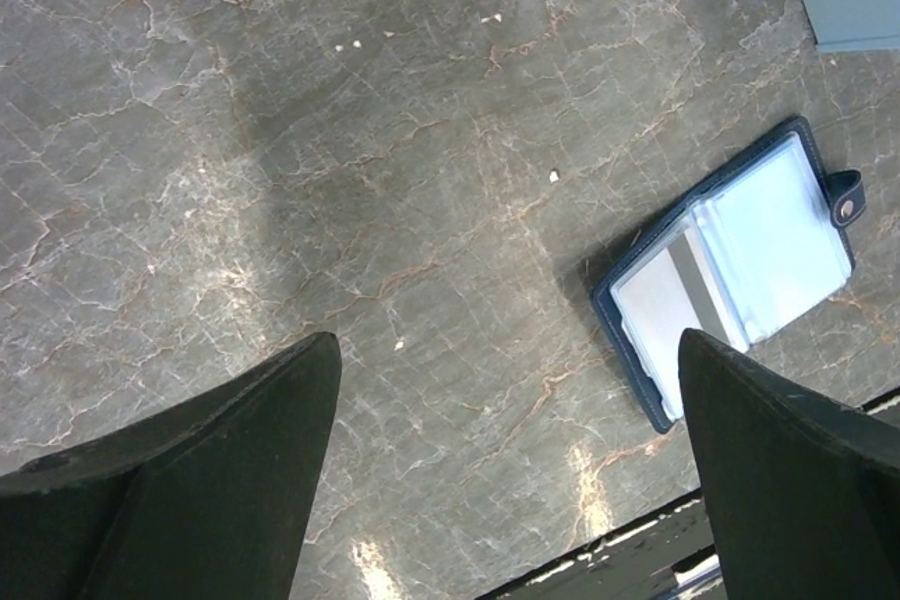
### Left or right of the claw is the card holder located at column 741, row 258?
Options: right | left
right

